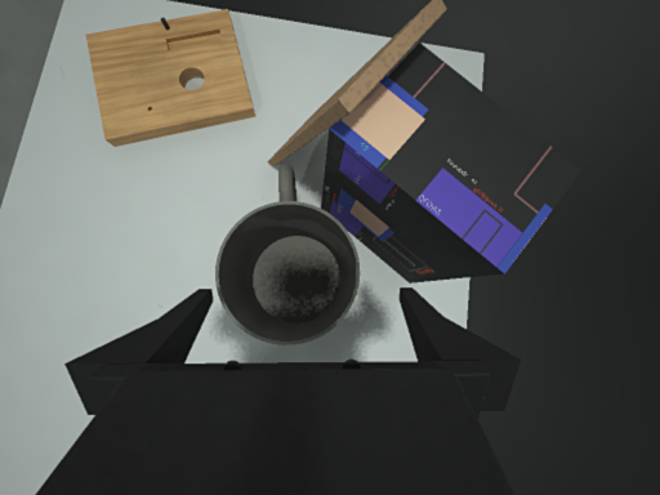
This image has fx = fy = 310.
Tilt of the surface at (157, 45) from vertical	90°
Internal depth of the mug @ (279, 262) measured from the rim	9.7 cm
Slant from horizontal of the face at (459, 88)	0°
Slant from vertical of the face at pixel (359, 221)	0°
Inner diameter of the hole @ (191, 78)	2.3 cm
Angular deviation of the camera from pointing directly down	9°
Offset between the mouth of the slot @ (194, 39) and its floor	0.4 cm
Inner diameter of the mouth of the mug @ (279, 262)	7.9 cm
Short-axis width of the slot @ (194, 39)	1.2 cm
